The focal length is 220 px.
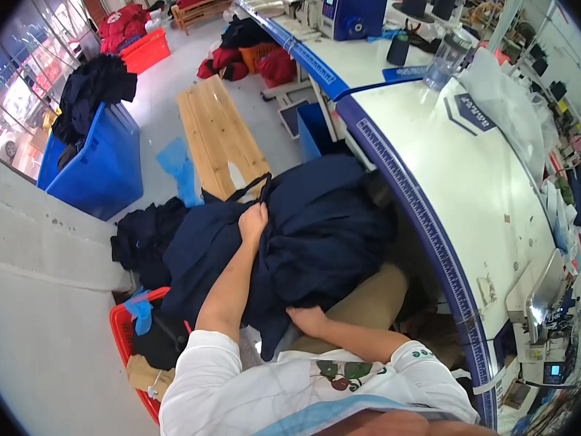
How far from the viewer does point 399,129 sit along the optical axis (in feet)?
1.53

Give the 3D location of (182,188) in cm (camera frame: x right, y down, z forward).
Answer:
(-66.8, -17.9, 125.4)

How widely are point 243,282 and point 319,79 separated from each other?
542mm

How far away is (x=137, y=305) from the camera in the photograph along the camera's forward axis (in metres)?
0.74

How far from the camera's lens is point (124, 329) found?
2.504 feet

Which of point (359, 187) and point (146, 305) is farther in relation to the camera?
point (146, 305)

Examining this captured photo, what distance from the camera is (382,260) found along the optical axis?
0.54m

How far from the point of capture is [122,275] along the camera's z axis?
3.064ft

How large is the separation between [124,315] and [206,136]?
94.8 centimetres

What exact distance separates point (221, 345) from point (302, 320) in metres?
0.24

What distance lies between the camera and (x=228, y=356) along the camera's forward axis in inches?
10.34

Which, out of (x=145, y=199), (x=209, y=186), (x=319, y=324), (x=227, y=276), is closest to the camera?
(x=227, y=276)

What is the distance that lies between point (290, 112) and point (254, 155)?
2.471 feet

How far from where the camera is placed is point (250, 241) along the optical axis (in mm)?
485

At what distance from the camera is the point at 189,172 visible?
1271 millimetres

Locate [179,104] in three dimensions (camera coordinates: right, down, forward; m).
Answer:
(-0.534, -0.543, 0.877)

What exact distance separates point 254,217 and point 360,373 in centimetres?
38.9

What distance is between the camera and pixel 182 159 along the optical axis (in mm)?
1287

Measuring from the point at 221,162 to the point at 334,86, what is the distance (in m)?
0.46

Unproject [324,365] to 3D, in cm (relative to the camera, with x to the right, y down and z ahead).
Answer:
(5.2, 22.5, 28.4)

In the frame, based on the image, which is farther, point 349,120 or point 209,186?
point 209,186

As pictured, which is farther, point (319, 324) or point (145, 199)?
point (145, 199)

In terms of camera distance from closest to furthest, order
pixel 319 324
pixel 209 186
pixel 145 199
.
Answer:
pixel 319 324 < pixel 209 186 < pixel 145 199
